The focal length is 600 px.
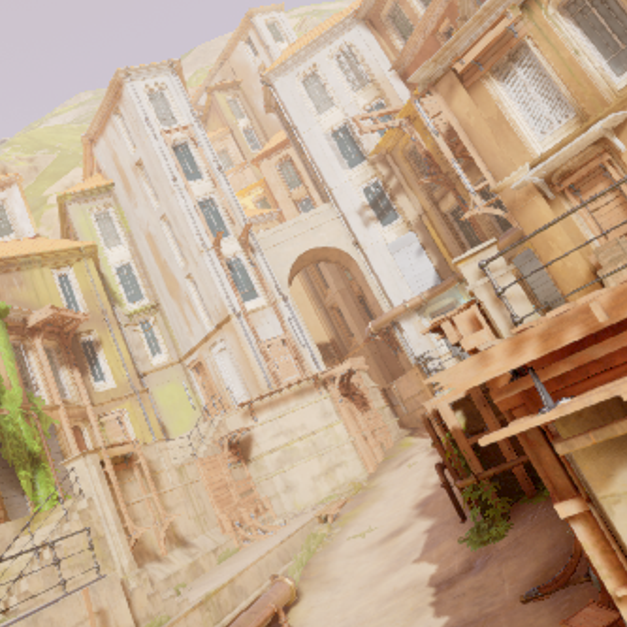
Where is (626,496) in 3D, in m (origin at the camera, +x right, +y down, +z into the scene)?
(2.79, 1.66, 6.08)

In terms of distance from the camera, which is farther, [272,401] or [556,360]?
[272,401]

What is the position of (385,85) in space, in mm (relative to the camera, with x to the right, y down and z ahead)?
(3661, -12483, 33502)

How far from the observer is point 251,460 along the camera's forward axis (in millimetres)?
26108

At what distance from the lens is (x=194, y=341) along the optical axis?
108ft

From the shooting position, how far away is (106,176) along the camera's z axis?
3637 centimetres

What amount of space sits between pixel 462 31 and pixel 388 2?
1651 cm

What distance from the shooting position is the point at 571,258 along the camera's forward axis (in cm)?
1768

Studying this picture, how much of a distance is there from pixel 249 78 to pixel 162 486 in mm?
49793

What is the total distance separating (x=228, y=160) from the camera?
58126 millimetres

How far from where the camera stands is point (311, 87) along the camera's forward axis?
35231mm

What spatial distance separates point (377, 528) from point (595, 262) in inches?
399

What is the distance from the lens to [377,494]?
23.6 m

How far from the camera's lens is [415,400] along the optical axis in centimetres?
3265

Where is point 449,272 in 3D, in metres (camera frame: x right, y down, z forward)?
(6.56, -2.14, 31.76)

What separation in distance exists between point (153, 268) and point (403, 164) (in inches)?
596

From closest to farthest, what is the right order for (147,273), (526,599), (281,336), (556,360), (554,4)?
(556,360) < (526,599) < (554,4) < (281,336) < (147,273)

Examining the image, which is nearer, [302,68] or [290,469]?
[290,469]

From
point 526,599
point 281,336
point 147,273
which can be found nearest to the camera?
point 526,599

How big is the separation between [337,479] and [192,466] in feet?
23.6

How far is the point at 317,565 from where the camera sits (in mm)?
18676

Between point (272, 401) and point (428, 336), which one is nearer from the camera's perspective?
point (272, 401)

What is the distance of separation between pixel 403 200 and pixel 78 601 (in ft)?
86.9
